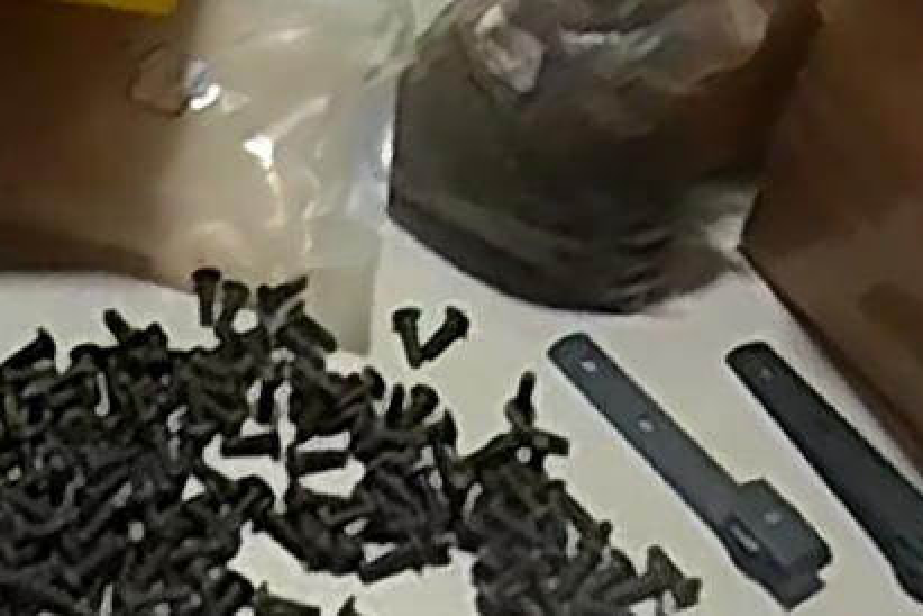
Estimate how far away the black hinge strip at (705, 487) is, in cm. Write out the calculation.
Edge pixels: (562, 337), (817, 592)
Actual size ≈ 12.6 cm
Size in the image = √((817 - 562)² + (592 - 337)²) = 361 px
Focal length ≈ 1750 px
Distance from the camera = focal length · actual size / size in the image = 1750 · 12.6 / 361 = 61.1 cm
